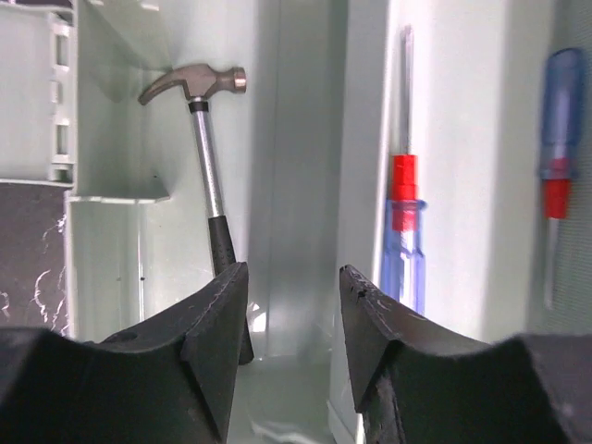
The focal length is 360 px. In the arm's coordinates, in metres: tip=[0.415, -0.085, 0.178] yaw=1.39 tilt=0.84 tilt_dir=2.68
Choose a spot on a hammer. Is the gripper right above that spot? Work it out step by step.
Hammer: at (206, 139)
Where the gripper would land: (236, 235)
Gap right in the image ≈ -0.024 m
Gap up in the image ≈ 0.078 m
Image right, in the arm's axes = (cos(yaw), sin(yaw)) = (cos(1.39), sin(1.39)) = (0.180, 0.984)
Image up, in the arm's axes = (-sin(yaw), cos(yaw)) = (-0.984, 0.180)
Move = gap right · image right + gap up · image up = -0.024 · (0.180, 0.984) + 0.078 · (-0.984, 0.180) = (-0.081, -0.010) m
New position = tip + move = (0.415, -0.085) + (-0.081, -0.010) = (0.334, -0.095) m
Length of the move = √((-0.081)² + (-0.010)²) = 0.082 m
Lined up (within 0.02 m)? 0.082 ≥ 0.02, so no
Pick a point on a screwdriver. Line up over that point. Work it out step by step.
Screwdriver: at (404, 185)
Where the gripper would land: (236, 235)
Gap right in the image ≈ 0.070 m
Gap up in the image ≈ 0.038 m
Image right, in the arm's axes = (cos(yaw), sin(yaw)) = (cos(1.39), sin(1.39)) = (0.180, 0.984)
Image up, in the arm's axes = (-sin(yaw), cos(yaw)) = (-0.984, 0.180)
Move = gap right · image right + gap up · image up = 0.070 · (0.180, 0.984) + 0.038 · (-0.984, 0.180) = (-0.025, 0.076) m
New position = tip + move = (0.415, -0.085) + (-0.025, 0.076) = (0.390, -0.009) m
Length of the move = √((-0.025)² + 0.076²) = 0.080 m
Lined up before moving (within 0.02 m)? 0.080 ≥ 0.02, so no
